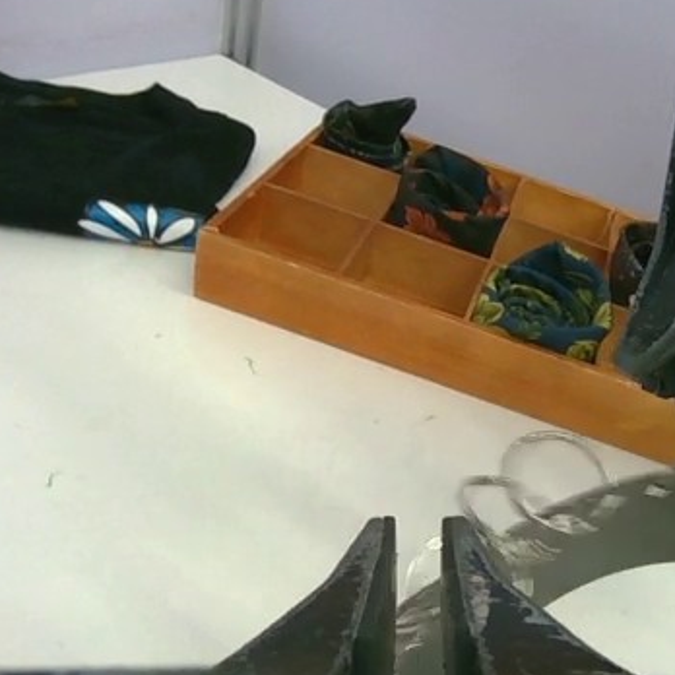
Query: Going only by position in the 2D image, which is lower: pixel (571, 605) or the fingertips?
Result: Pixel (571, 605).
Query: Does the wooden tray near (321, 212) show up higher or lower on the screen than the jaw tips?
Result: Higher.
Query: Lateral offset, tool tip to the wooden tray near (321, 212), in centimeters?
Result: Left by 6.9 centimeters.
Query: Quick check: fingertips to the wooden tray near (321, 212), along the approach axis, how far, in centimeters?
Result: 37.2 centimeters.
